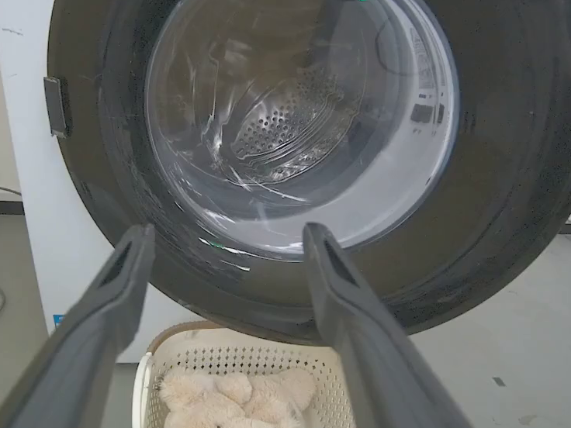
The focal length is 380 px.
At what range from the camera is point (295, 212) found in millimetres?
540

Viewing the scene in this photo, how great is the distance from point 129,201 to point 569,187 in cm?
43.1

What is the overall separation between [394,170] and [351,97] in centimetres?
11.4

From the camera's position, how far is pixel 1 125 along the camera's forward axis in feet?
2.757

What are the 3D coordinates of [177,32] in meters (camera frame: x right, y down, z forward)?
(-0.117, -0.198, 0.396)

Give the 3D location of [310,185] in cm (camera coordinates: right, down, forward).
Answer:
(3.3, -3.9, 54.5)

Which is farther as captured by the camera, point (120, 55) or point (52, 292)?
point (52, 292)

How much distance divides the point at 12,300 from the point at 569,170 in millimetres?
907

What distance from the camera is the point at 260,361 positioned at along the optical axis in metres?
0.603

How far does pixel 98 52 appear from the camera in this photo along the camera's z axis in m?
0.354

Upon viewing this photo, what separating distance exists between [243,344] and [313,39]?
17.53 inches

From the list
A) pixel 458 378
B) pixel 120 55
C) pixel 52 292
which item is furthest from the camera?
pixel 458 378

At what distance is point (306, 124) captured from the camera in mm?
511

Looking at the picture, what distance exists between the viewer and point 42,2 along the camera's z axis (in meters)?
0.342

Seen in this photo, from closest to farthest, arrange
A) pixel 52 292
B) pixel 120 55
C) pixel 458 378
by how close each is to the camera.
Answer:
1. pixel 120 55
2. pixel 52 292
3. pixel 458 378

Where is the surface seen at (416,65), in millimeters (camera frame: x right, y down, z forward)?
(151, -174, 462)

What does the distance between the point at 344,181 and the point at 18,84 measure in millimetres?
416

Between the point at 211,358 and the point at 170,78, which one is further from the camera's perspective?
the point at 211,358

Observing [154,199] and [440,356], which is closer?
[154,199]

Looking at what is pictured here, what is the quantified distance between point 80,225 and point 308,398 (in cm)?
41.9

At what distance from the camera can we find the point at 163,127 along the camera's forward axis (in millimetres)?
447

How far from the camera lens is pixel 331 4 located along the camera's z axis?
43.0cm

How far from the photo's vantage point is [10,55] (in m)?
0.355
